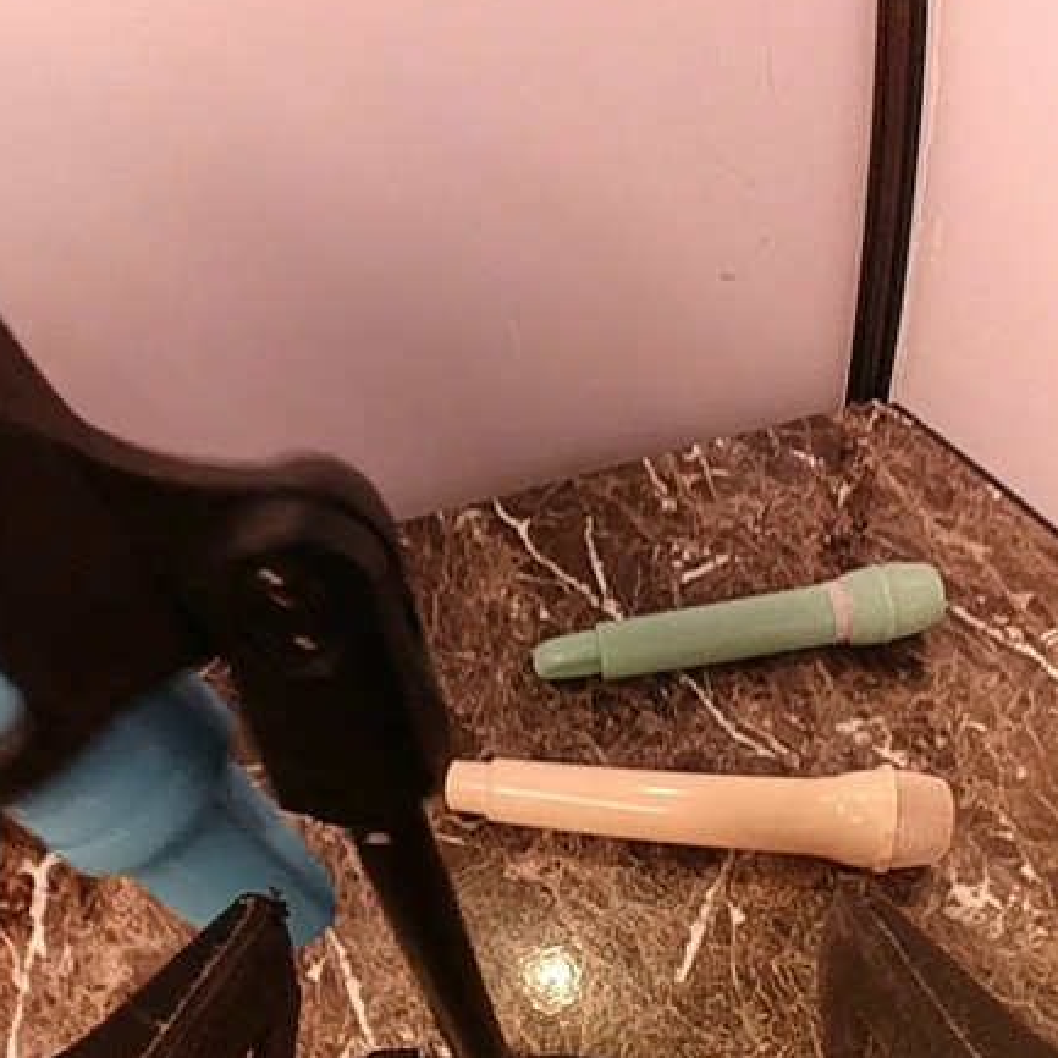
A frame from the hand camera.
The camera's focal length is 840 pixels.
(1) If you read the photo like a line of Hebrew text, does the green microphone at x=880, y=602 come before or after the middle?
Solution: Before
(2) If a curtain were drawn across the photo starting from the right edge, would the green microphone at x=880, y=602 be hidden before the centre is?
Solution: Yes
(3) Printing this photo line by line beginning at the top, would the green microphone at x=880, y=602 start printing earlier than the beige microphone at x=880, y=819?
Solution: Yes
